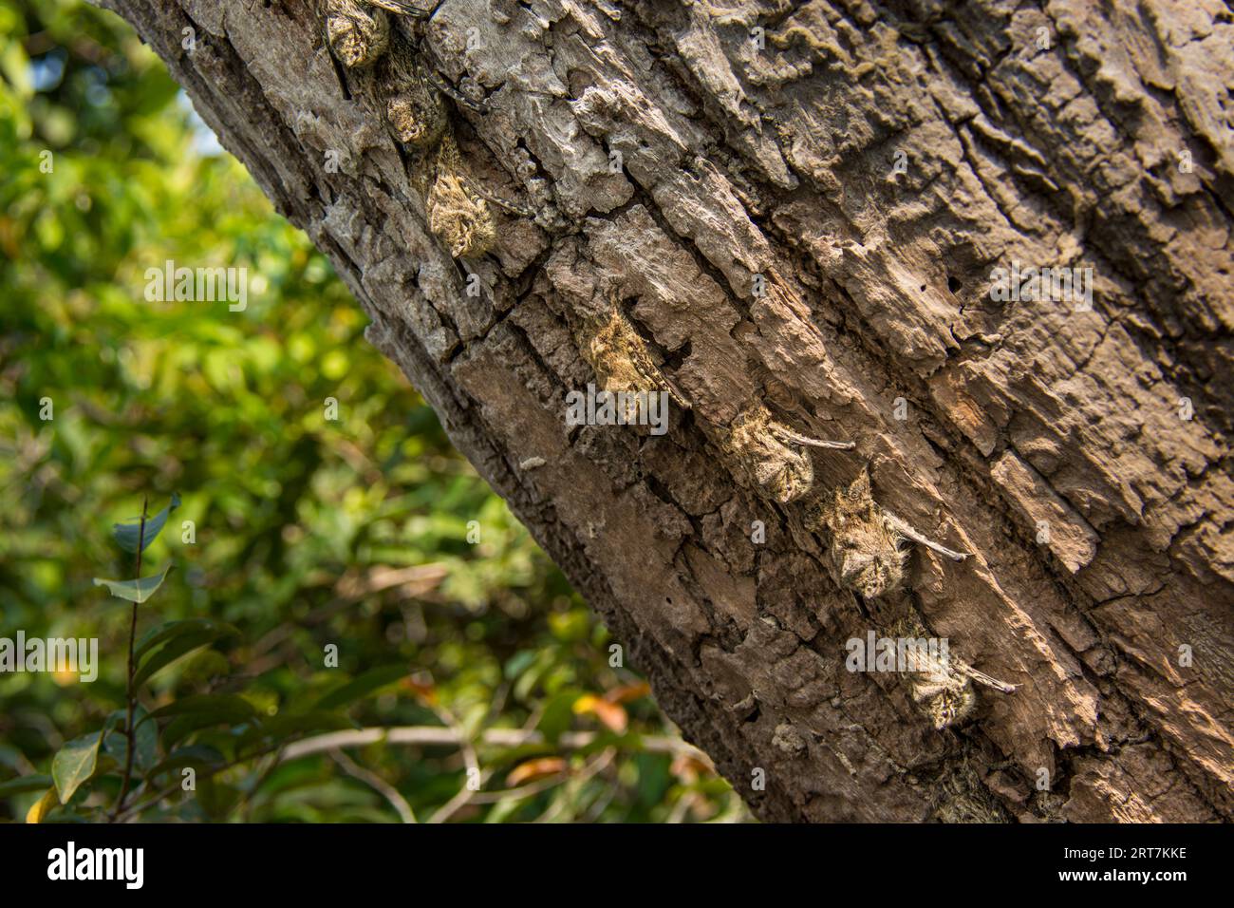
Question: Is the distance from the camera to the blurred green leaf at pixel x=362, y=687 greater than the distance to the proboscis bat at pixel x=868, y=540? Answer yes or no.
Answer: Yes.

Question: Who's farther from the camera here, pixel x=536, y=147 or the green leaf at pixel x=295, y=727? Answer in a sentence.
Answer: That would be the green leaf at pixel x=295, y=727.

Question: Guess how far pixel x=858, y=703 is from the lens. Use cm. Tell me briefly.
Answer: Looks like 69.2 cm.

